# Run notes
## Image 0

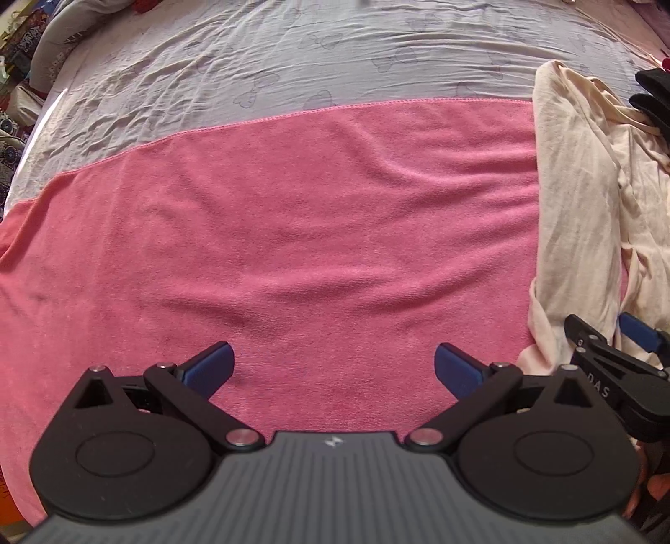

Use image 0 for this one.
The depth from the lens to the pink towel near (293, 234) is 25.0 cm.
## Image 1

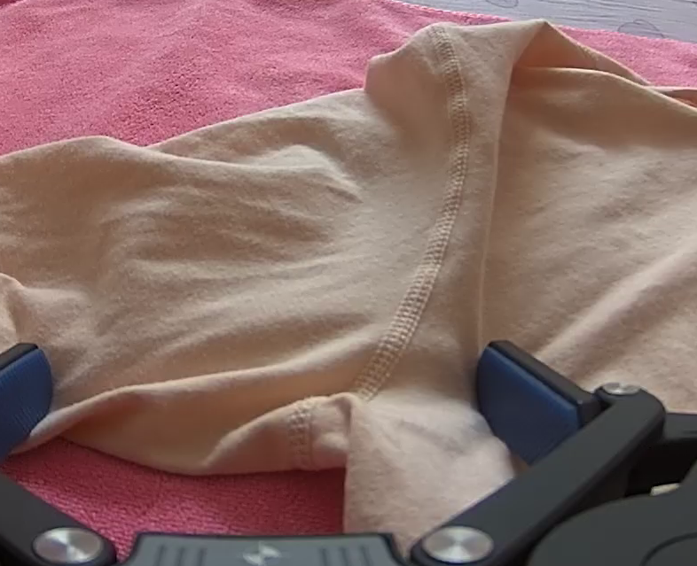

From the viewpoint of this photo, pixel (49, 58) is 26.5 cm away.
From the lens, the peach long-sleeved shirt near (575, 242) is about 17.2 cm away.
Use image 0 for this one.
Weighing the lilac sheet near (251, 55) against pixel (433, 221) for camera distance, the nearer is pixel (433, 221).
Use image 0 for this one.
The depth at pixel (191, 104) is 29.9 cm.
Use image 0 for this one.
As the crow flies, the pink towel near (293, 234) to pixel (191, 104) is 21.9 cm.
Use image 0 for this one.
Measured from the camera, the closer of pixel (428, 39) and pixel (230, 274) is pixel (230, 274).
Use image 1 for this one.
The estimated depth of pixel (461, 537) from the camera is 6.8 cm.
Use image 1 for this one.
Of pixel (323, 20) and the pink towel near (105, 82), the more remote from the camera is pixel (323, 20).
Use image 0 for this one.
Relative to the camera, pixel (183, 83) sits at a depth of 30.8 cm.
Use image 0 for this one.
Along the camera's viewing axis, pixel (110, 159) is 28.6 cm out.
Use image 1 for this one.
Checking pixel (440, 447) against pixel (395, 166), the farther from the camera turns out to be pixel (395, 166).
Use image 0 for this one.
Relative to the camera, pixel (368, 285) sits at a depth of 23.6 cm.
